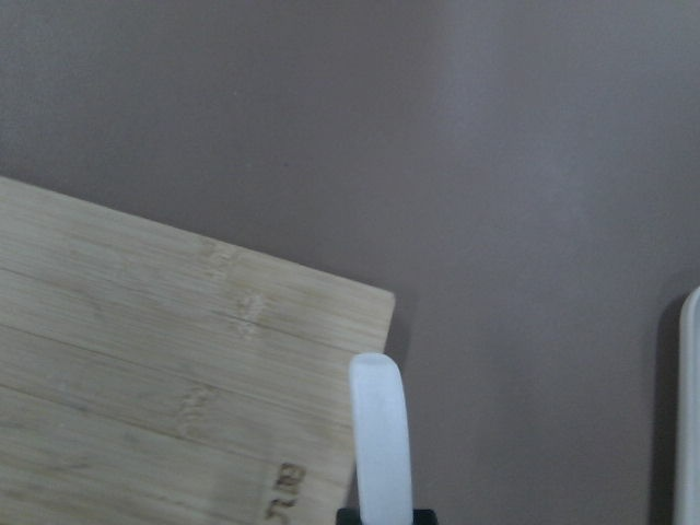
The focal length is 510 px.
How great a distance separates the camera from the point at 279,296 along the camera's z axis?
235 millimetres

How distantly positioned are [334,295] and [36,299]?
0.129m

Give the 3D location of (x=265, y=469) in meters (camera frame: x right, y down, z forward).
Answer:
(-0.035, 0.083, 0.207)

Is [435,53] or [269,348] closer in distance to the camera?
[269,348]

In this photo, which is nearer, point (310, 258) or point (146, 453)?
point (146, 453)

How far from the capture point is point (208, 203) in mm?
260

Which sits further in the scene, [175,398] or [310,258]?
[310,258]

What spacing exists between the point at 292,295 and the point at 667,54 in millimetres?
322

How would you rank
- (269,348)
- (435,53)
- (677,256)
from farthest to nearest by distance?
1. (435,53)
2. (677,256)
3. (269,348)

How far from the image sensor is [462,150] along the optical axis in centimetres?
29.8

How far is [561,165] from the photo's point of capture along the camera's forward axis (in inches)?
12.02

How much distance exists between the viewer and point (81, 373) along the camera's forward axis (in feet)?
0.686

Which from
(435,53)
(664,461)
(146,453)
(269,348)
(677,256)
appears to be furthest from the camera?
(435,53)

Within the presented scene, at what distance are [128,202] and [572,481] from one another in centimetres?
25.3

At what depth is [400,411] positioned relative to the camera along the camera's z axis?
15.1 centimetres

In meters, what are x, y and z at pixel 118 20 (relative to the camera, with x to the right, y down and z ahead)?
(-0.135, -0.143, 0.294)

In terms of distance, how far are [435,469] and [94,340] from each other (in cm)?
15.9

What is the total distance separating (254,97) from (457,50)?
0.136 meters

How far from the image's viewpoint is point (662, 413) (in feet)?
0.840

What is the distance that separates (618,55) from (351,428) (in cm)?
31.1

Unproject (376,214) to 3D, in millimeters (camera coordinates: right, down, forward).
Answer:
(14, -27, 273)

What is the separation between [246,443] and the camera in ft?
0.687

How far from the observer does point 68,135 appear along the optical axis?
0.263 meters
